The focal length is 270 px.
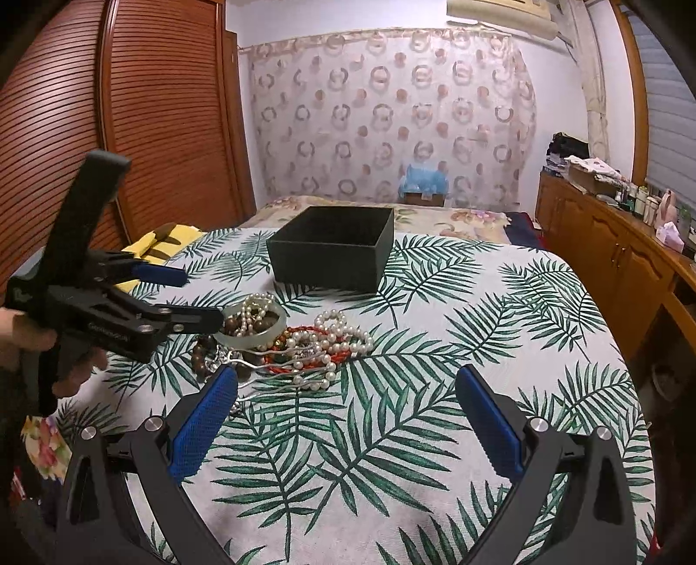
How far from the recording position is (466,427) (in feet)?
0.516

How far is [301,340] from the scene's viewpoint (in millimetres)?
231

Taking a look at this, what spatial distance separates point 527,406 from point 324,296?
231 mm

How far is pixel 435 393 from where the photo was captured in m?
0.186

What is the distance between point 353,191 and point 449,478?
224.0 cm

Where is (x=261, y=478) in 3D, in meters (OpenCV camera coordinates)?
(-0.055, 0.120, 0.137)

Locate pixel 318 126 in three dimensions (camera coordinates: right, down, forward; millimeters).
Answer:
(-232, -1365, 1877)

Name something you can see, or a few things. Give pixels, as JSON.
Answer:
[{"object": "bangle", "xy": [279, 324]}]

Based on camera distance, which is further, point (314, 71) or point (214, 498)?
point (314, 71)

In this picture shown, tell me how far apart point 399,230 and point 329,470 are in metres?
1.125

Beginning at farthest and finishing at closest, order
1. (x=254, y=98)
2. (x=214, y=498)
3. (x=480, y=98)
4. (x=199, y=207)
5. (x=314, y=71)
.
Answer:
1. (x=254, y=98)
2. (x=314, y=71)
3. (x=480, y=98)
4. (x=199, y=207)
5. (x=214, y=498)

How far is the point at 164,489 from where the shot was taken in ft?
0.130

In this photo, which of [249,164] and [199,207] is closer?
[199,207]

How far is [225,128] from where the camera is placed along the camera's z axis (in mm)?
1107

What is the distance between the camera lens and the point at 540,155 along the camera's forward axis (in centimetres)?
152.3

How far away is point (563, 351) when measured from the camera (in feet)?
0.632

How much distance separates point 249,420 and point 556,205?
2.142m

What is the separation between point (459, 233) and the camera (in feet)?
3.646
